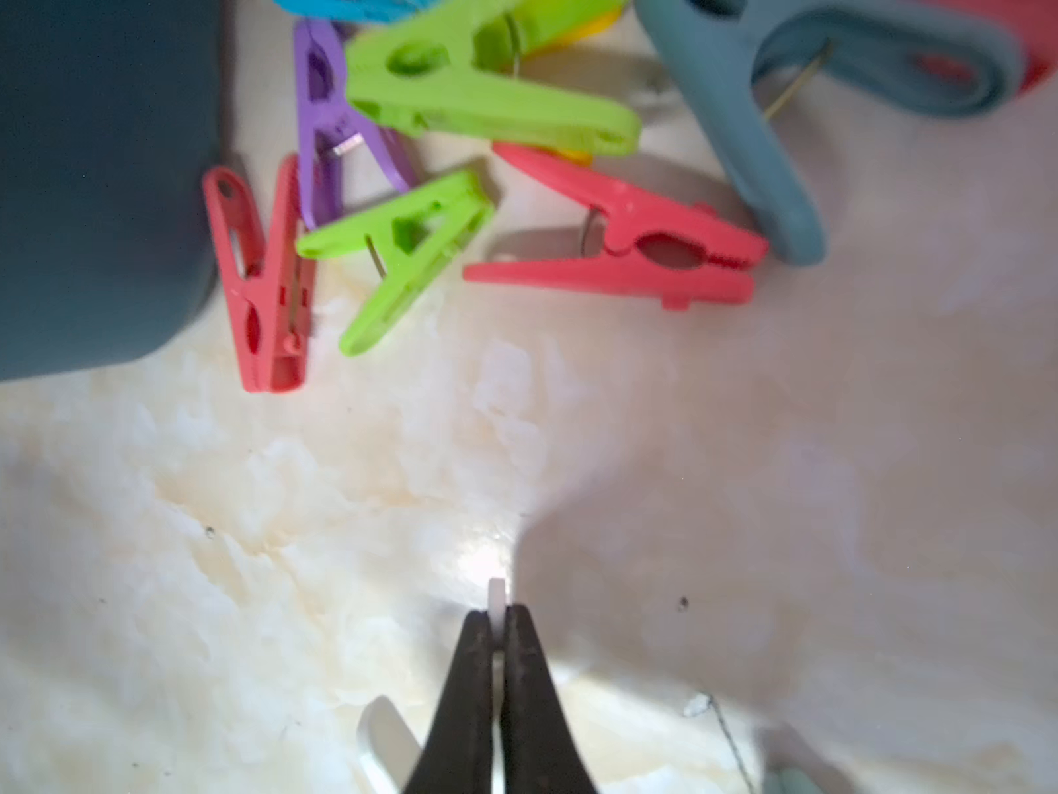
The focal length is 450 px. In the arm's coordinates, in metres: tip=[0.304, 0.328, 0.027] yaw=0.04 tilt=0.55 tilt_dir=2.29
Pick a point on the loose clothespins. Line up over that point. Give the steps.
Loose clothespins: at (416, 255)
Where the gripper would land: (527, 607)
Error right in the image: about -0.023 m
Error up in the image: about 0.078 m
Image right, in the arm's axes = (cos(yaw), sin(yaw)) = (cos(0.04), sin(0.04)) = (0.999, 0.040)
Image up, in the arm's axes = (-sin(yaw), cos(yaw)) = (-0.040, 0.999)
Move = error right * image right + error up * image up = -0.023 * (0.999, 0.040) + 0.078 * (-0.040, 0.999) = (-0.026, 0.077) m
Target = tip + move = (0.304, 0.328) + (-0.026, 0.077) = (0.278, 0.405) m
Length of the move = sqrt((-0.026)^2 + 0.077^2) = 0.081 m
Already lined up (within 0.02 m)? 0.081 >= 0.02, so no
